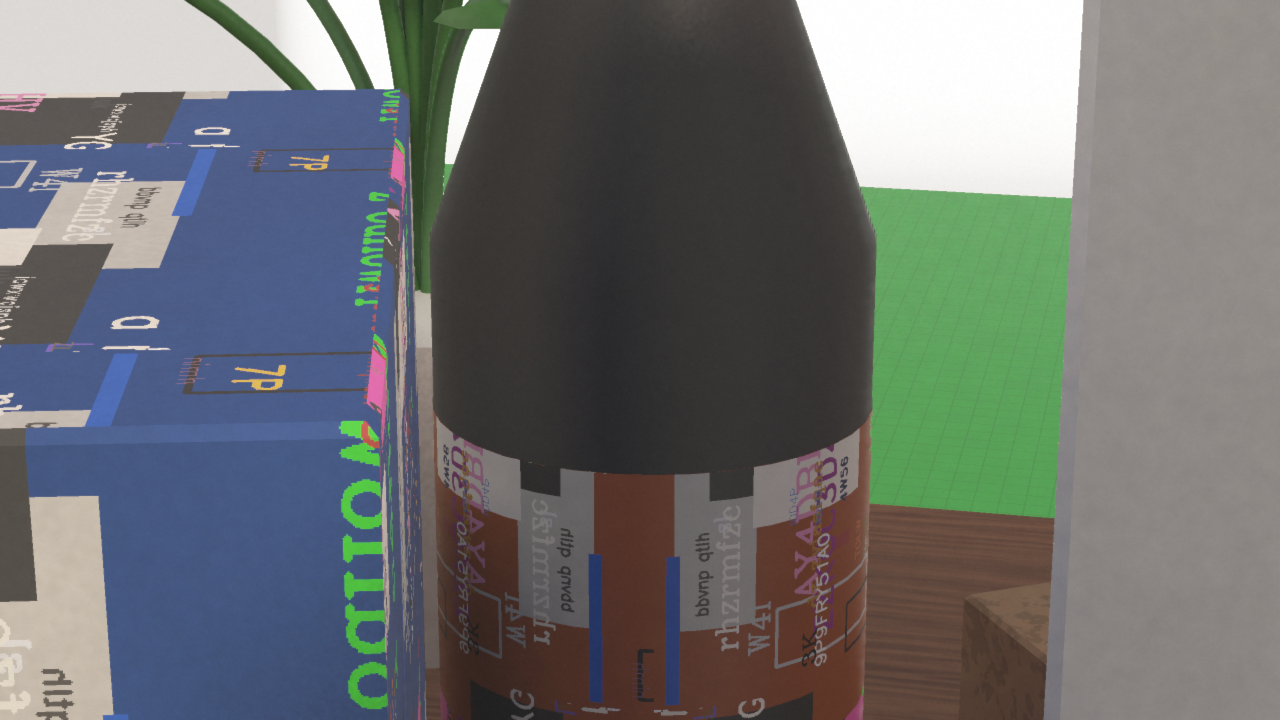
Estimate how far from the lens the spot at column 534, row 528 is. Answer: 331 mm
the spot at column 847, row 644 further from lens than the spot at column 164, row 634 Answer: yes
Distance from the spot at column 1193, row 53 to the spot at column 534, row 528? Answer: 142 mm
Please compute the straight-line distance between the spot at column 218, row 167 and the spot at column 366, row 242. Answer: 26 mm
Please tell me the depth of the spot at column 366, row 242 as seen from the camera. Answer: 186 mm
